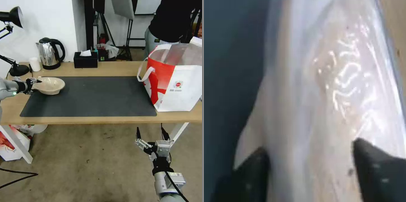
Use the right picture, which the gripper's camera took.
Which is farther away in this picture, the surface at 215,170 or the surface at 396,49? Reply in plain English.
The surface at 396,49 is the farther one.
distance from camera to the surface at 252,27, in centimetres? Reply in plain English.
The depth is 20.2 cm.
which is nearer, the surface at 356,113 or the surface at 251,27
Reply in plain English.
Going with the surface at 356,113.
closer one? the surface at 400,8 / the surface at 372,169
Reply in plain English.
It's the surface at 372,169.
